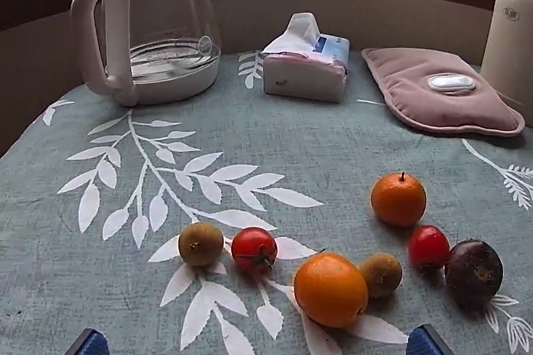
- To bring the dark brown wrinkled fruit seen at (475,271) to the middle of the view, should the image content be dragged left or right?
- left
- Looking at a see-through print of this image from behind, is the dark brown wrinkled fruit seen at (475,271) to the left or right of the small red tomato seen at (252,246)?
- left
